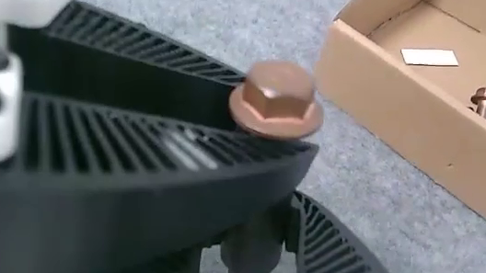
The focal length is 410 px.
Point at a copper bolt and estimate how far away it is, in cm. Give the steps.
Location: (275, 106)
Opposite edges: (229, 99), (315, 99)
Size in pixels = 315 - 229 = 86 px
Actual size ~ 1.9 cm
Distance = focal length * actual size / size in pixels = 410 * 1.9 / 86 = 9.1 cm
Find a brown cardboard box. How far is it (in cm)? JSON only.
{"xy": [457, 0], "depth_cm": 40.3}
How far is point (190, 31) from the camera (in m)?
0.345
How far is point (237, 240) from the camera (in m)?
0.117
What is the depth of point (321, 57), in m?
0.305
